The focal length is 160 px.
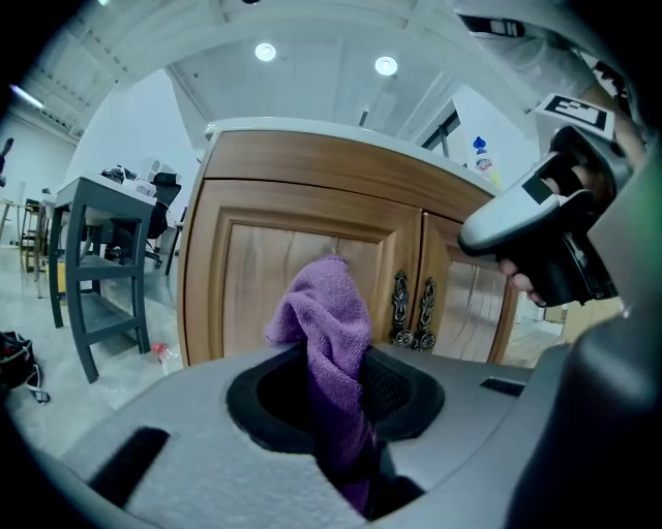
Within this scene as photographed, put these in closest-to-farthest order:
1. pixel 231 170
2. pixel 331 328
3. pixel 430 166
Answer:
pixel 331 328 → pixel 231 170 → pixel 430 166

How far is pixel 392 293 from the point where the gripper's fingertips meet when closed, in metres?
0.084

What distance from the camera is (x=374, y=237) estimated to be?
17.0 cm

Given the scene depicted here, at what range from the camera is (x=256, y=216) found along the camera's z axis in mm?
158

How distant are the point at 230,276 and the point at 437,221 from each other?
0.257 metres

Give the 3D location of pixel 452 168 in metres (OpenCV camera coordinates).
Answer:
(0.180, -0.139, 0.176)

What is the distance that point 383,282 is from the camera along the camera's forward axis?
0.168 metres

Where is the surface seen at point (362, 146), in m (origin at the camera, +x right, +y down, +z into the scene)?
(0.039, -0.145, 0.166)

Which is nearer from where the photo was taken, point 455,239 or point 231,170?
point 231,170

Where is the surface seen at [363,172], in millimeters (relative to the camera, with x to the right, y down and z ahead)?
(38, -106, 166)

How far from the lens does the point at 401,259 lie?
0.550ft

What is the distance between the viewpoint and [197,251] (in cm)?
14.8

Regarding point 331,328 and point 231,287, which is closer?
point 331,328

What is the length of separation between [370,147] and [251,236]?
180 mm

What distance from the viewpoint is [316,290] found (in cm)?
9.3

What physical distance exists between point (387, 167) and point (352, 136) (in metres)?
0.060

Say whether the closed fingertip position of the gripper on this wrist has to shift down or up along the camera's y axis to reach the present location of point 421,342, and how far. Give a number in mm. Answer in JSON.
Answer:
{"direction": "down", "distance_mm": 40}

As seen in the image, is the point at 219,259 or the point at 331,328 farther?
the point at 219,259

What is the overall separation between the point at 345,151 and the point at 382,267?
0.144 meters

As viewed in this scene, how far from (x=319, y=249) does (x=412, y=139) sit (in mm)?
5795

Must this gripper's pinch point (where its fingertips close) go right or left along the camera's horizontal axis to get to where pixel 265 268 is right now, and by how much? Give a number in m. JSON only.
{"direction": "left", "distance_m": 0.080}

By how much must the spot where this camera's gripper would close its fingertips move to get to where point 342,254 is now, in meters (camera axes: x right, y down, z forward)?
(0.005, -0.062, 0.059)

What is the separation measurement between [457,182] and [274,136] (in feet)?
0.852

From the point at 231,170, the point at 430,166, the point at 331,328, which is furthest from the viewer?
the point at 430,166

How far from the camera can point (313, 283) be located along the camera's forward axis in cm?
9.5

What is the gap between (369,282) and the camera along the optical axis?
0.171m

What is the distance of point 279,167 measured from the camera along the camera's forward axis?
0.158 metres
